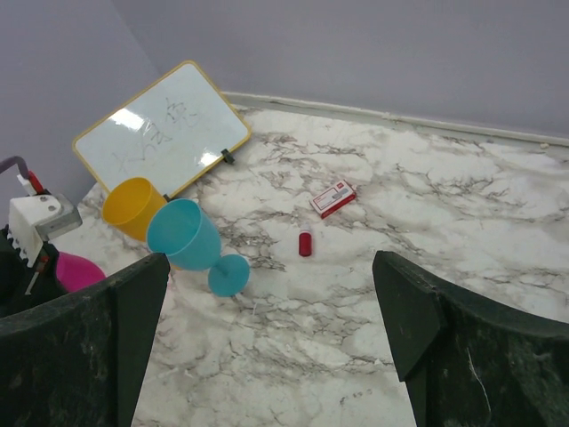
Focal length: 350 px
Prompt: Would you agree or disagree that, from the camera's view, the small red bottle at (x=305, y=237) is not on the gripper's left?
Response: Agree

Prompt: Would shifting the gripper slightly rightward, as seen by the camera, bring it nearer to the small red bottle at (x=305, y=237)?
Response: Yes

